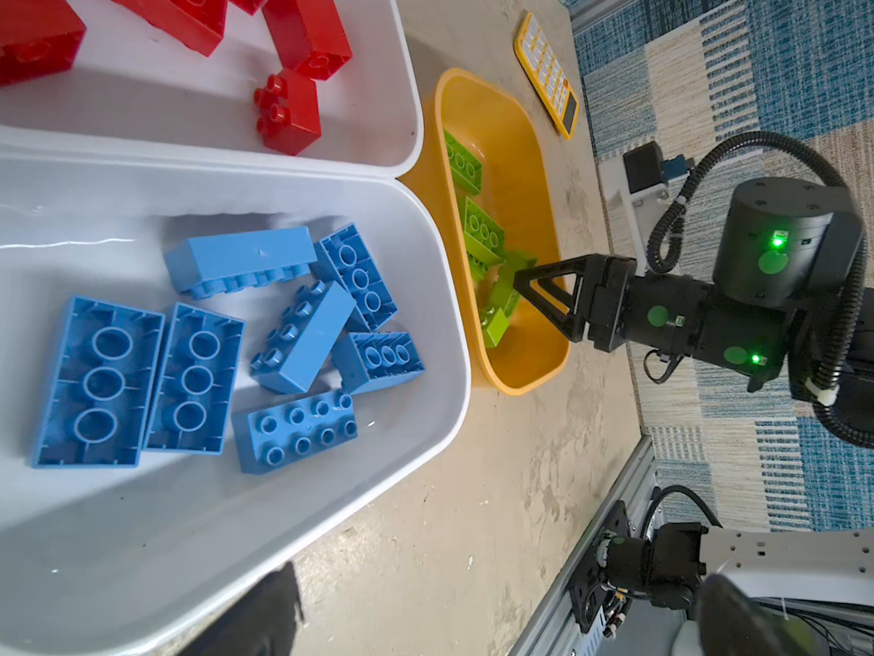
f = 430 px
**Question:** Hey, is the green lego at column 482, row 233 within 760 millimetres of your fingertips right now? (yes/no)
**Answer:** Yes.

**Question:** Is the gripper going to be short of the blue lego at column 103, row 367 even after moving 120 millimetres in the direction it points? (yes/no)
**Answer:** No.

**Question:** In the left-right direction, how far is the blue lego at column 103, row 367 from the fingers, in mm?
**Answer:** 161 to the left

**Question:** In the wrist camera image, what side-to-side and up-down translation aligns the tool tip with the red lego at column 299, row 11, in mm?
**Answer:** 115 to the left / 143 up

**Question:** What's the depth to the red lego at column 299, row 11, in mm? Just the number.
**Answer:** 255

